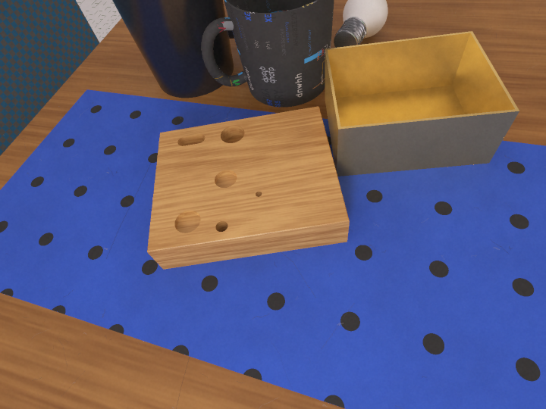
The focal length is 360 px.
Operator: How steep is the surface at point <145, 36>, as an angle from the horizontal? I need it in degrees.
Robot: 87 deg
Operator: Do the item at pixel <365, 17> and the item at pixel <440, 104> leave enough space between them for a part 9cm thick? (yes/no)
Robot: no
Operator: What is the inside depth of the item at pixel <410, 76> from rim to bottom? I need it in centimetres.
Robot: 5cm
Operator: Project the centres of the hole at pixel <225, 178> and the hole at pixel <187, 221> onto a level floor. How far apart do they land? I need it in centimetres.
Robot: 4cm
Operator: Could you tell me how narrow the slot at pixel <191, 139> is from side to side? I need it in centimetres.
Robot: 1cm
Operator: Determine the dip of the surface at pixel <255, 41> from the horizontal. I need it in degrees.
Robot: 87 deg
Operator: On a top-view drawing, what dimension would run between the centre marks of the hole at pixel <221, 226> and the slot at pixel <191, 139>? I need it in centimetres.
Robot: 9cm
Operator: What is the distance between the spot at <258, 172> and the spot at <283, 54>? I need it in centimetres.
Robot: 10cm
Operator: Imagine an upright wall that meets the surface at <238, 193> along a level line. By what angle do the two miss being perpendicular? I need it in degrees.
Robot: 0 deg
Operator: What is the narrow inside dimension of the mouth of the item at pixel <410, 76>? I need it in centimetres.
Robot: 9cm
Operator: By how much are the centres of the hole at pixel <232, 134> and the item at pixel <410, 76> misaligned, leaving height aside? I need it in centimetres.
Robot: 14cm
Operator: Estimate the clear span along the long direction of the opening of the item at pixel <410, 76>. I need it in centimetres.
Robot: 11cm
